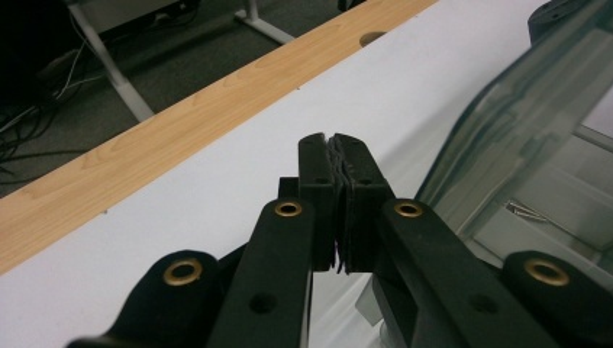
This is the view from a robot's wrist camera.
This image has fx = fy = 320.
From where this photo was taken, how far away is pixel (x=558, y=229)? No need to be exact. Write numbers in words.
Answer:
twenty-one centimetres
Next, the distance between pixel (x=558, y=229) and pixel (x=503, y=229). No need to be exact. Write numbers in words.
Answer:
four centimetres
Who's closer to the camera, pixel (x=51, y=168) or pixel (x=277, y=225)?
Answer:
pixel (x=277, y=225)
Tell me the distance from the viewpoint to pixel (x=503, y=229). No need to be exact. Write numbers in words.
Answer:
twenty centimetres
